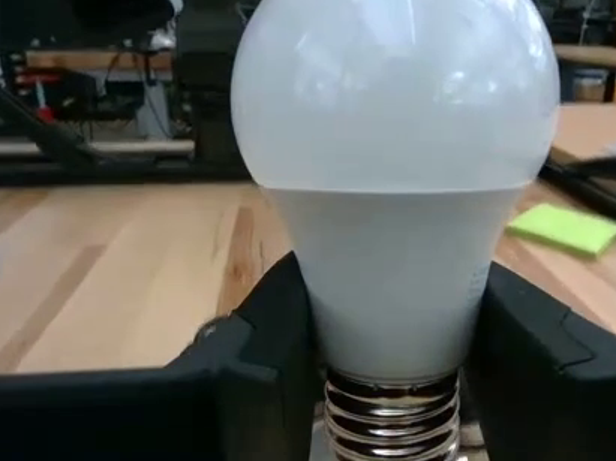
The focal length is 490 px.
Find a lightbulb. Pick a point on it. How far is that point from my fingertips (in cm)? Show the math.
Where the fingertips would meet: pixel (406, 278), depth ≈ 10.9 cm
Lightbulb: pixel (394, 96), depth ≈ 6.8 cm
Ahead = object depth − fingertip depth = 6.8 − 10.9 = -4.1 cm
Right of the fingertips ≈ -0.6 cm
Down from the fingertips ≈ -3.2 cm
Total distance = √(ahead² + right² + down²) = √((-4.1)² + (-0.6)² + (-3.2)²) = 5.2 cm
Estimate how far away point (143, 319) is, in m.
0.280
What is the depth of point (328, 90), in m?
0.070
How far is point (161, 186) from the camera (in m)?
0.493
